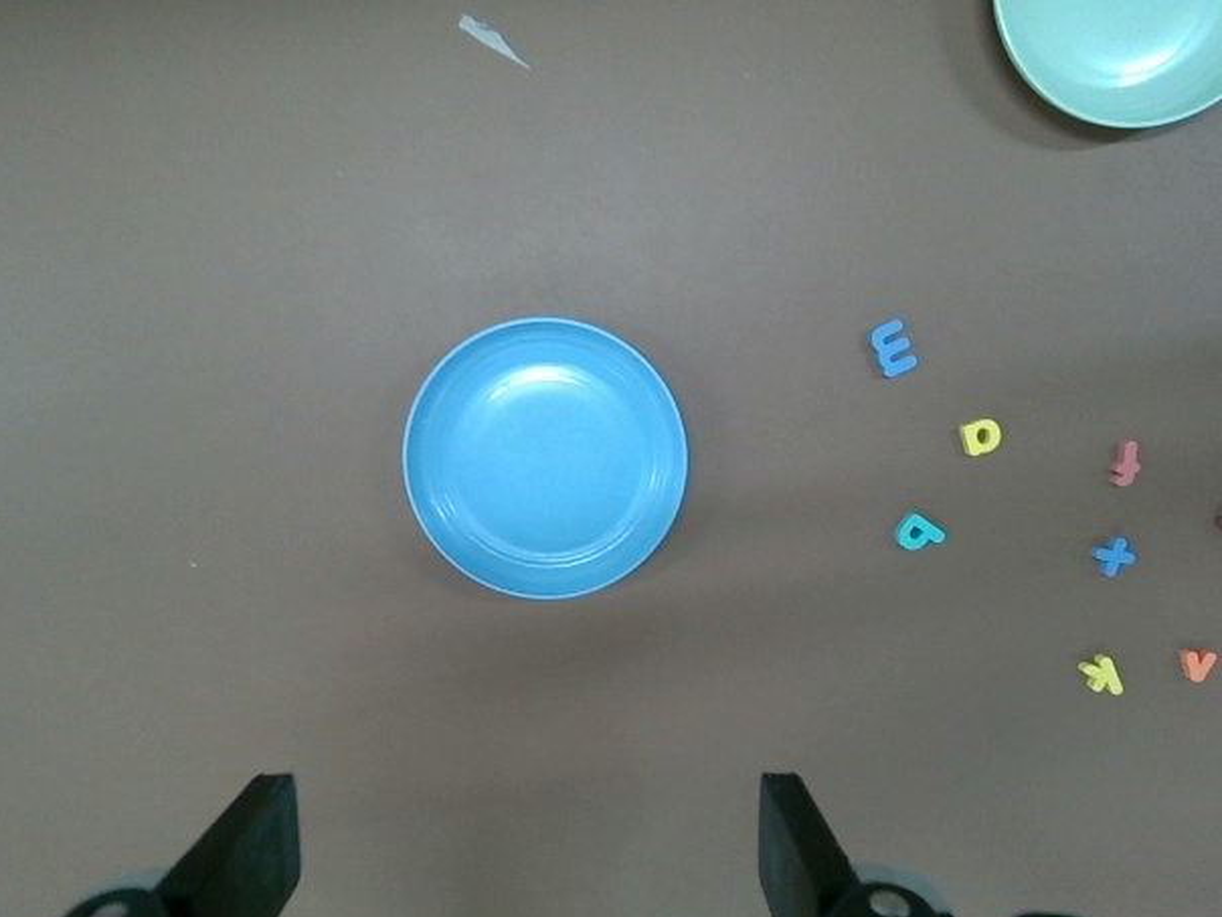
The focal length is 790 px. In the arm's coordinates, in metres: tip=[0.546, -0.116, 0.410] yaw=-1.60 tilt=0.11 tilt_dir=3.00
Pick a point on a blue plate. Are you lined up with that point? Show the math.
Blue plate: pixel (545, 444)
Spot straight below the gripper: (573, 468)
Error right in the picture ≈ -0.021 m
Error up in the picture ≈ 0.018 m
Picture right, in the arm's axes = (cos(yaw), sin(yaw)) = (cos(-1.60), sin(-1.60)) = (-0.029, -1.000)
Picture up, in the arm's axes = (-sin(yaw), cos(yaw)) = (1.000, -0.029)
Move = error right × picture right + error up × picture up = -0.021 × (-0.029, -1.000) + 0.018 × (1.000, -0.029) = (0.019, 0.020) m
Goal = tip + move = (0.546, -0.116) + (0.019, 0.020) = (0.565, -0.096) m
Length of the move = √(0.019² + 0.020²) = 0.028 m
Lined up (within 0.02 m)? 0.028 ≥ 0.02, so no
